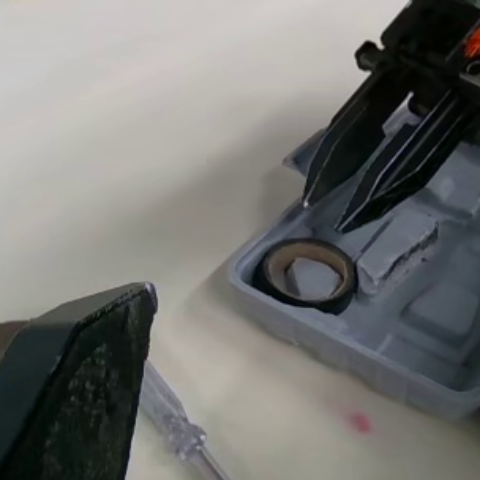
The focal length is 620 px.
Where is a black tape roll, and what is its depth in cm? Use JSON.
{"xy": [270, 270], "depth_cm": 26.0}
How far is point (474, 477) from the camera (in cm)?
20.9
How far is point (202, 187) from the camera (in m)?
0.323
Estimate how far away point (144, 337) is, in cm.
10.0
